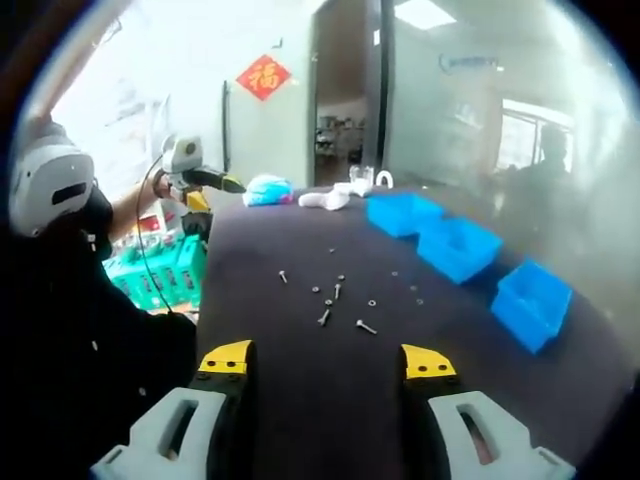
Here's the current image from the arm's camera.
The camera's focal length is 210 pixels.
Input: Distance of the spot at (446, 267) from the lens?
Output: It's roughly 314 millimetres from the lens.
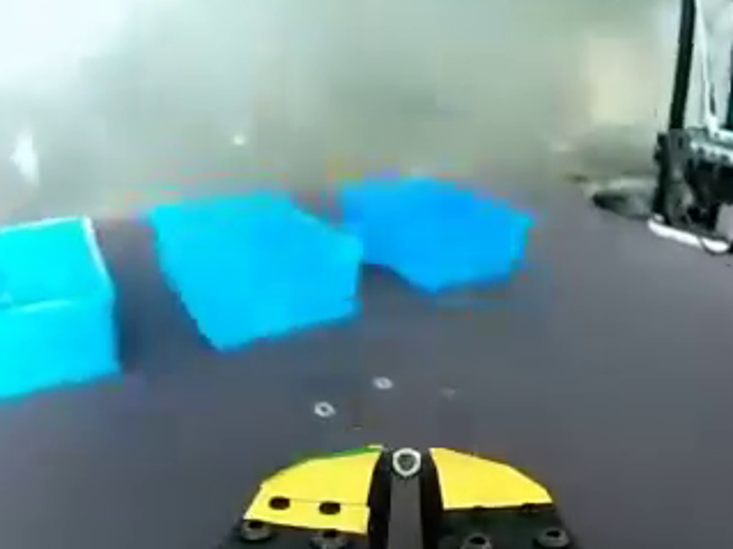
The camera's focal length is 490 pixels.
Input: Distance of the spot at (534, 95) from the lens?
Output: It's roughly 859 millimetres from the lens.
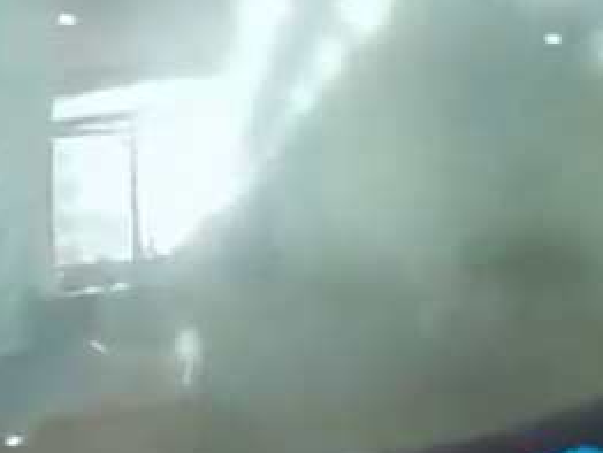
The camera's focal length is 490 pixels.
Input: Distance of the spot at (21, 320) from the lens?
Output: It's roughly 398 millimetres from the lens.
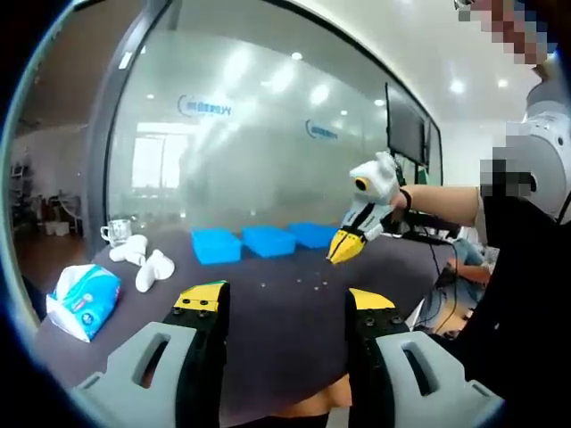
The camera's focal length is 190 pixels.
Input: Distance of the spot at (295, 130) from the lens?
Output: It's roughly 907 millimetres from the lens.
